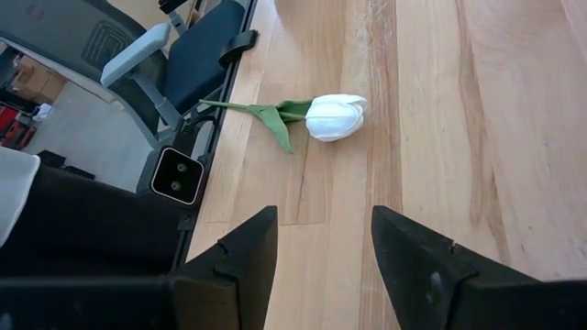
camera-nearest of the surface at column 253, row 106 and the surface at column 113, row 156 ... the surface at column 253, row 106
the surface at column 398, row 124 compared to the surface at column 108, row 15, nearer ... the surface at column 398, row 124
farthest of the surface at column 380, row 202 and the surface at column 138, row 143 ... the surface at column 138, row 143
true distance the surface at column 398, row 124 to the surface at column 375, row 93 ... 3.5 cm
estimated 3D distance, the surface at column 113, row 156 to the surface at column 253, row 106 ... 271.8 cm
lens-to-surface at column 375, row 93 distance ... 21.9 cm
